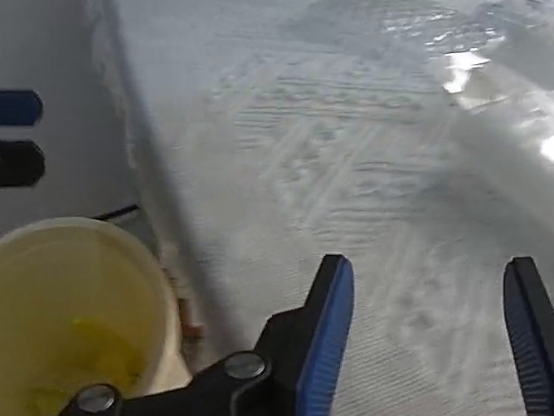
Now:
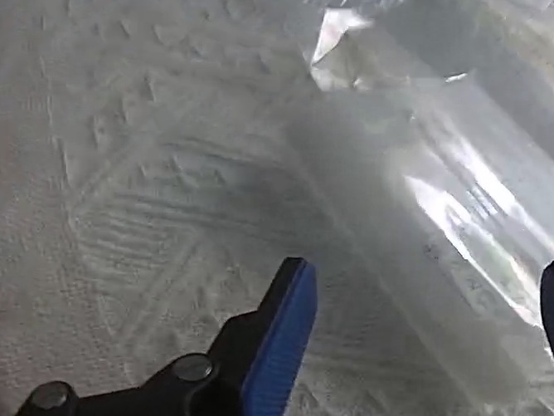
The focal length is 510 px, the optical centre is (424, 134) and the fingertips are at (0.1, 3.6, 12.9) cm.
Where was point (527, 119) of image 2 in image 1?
out of view
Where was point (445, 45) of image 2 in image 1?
[548, 67]
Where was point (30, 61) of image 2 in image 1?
[212, 127]
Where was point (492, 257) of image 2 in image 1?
out of view
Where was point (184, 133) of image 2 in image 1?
[370, 159]
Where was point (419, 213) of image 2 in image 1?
out of view
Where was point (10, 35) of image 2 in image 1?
[184, 111]
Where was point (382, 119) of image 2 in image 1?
[523, 123]
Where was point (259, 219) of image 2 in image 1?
[452, 208]
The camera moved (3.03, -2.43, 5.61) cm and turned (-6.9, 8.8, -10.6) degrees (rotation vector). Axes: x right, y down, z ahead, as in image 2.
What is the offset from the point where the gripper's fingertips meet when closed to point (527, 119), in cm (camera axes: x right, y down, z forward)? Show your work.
Match in image 1: out of view, so can't triangulate
Depth by eye ≈ 25.2 cm
Right of the camera = (x - centre x) · depth / focal length = (527 - 424) · 25.2 / 510 = 5.1 cm
Down from the camera = (y - centre y) · depth / focal length = (119 - 134) · 25.2 / 510 = -0.7 cm
From the fingertips = (right, down, depth) - fingertips = (5.1, -0.7, 25.2) - (0.1, 3.6, 12.9) = (5.0, -4.3, 12.3) cm
Between the fingers? no
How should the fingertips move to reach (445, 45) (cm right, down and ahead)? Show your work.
Match in image 1: (548, 67)
Lens distortion: too large to triangulate
Depth by eye ≈ 27.8 cm
Right of the camera = (x - centre x) · depth / focal length = (445 - 424) · 27.8 / 510 = 1.1 cm
Down from the camera = (y - centre y) · depth / focal length = (45 - 134) · 27.8 / 510 = -4.9 cm
From the fingertips = (right, down, depth) - fingertips = (1.1, -4.9, 27.8) - (0.1, 3.6, 12.9) = (1.0, -8.5, 14.9) cm
Between the fingers? no
